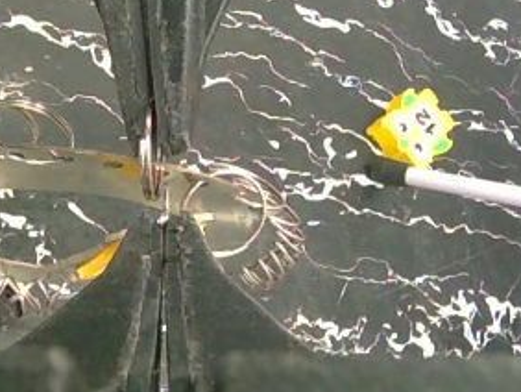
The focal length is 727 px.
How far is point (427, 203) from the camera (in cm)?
55.0
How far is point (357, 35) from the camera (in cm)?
58.1
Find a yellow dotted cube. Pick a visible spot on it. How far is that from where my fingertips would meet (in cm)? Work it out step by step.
Where the fingertips would meet: at (165, 229), depth ~ 14.9 cm
Yellow dotted cube: at (408, 126), depth ~ 54.4 cm
Ahead = object depth - fingertip depth = 54.4 - 14.9 = 39.5 cm
Right of the fingertips ~ 17.9 cm
Down from the fingertips ~ -2.5 cm
Distance = sqrt(ahead**2 + right**2 + down**2) = sqrt(39.5**2 + 17.9**2 + (-2.5)**2) = 43.4 cm
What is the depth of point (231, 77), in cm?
50.4
